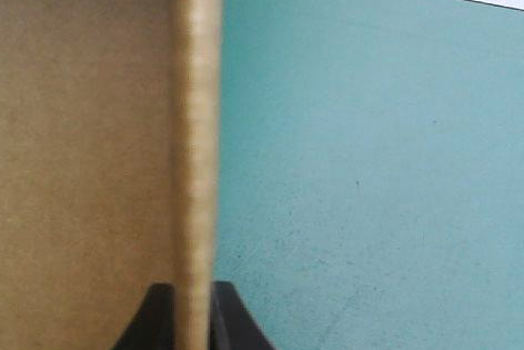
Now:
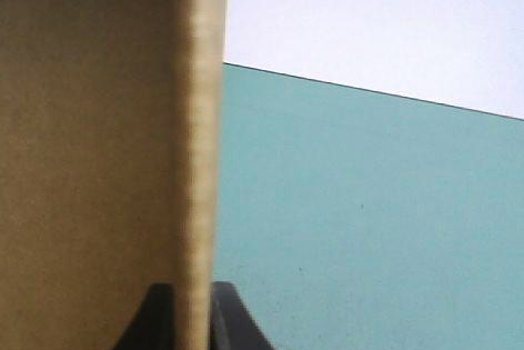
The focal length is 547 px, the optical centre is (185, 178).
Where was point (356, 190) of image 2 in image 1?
[423, 100]
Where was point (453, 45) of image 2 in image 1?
out of view
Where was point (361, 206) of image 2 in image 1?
[425, 117]
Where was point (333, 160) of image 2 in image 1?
[401, 69]
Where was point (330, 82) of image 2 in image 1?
out of view
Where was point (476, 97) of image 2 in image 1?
out of view
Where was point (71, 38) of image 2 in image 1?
out of view
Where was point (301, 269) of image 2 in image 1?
[349, 177]
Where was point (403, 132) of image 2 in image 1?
[487, 40]
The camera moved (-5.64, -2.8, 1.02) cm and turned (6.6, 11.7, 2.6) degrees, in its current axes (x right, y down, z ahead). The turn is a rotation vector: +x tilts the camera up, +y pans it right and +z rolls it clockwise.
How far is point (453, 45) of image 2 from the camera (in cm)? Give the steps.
Same point in image 1: out of view, so can't triangulate
Depth by eye ≈ 55.1 cm
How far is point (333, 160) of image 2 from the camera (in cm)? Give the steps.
Same point in image 1: (401, 69)
Lens distortion: small
Without the rotation = (401, 69) rotated by (-6.6, -11.7, -2.6) degrees = (274, 131)
Disparity in x = 274 − 333 = -59 px
Pixels from centre = 274 − 185 = 89 px
Depth = (focal length × move right − pixels from centre × move ahead) ÷ disparity = (547 × (-5.64) − 89 × 1.02) ÷ (-59) = (-3085.08 − 90.78) ÷ (-59) = -3175.86 ÷ (-59) = 53.8 cm
